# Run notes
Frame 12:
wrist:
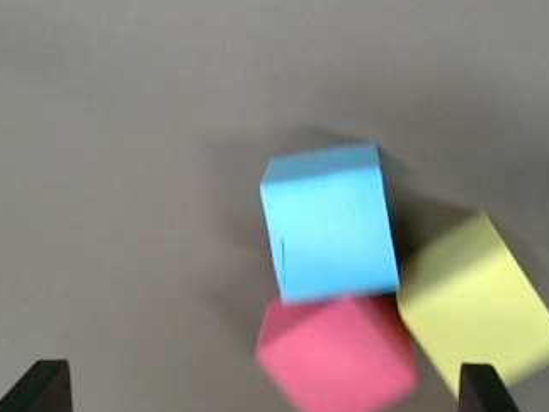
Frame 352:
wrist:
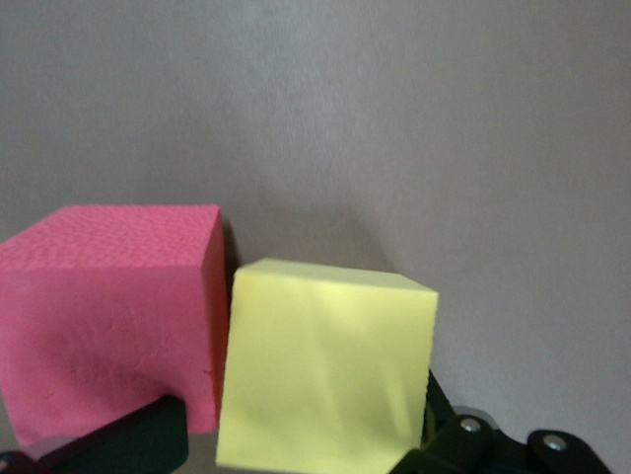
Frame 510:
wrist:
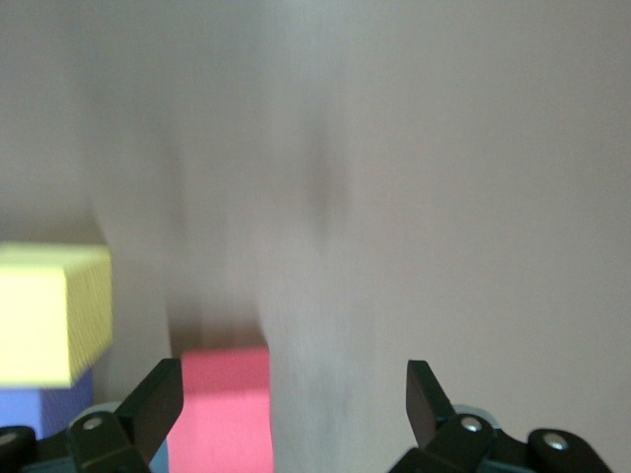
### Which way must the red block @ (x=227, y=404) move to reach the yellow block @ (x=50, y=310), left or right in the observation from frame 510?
left

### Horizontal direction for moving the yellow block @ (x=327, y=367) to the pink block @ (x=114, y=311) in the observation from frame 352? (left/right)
left

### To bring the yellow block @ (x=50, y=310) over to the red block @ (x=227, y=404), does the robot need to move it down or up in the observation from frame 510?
down

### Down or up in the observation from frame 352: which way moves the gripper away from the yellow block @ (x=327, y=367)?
down

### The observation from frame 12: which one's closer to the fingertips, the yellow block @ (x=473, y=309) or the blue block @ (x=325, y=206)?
the blue block

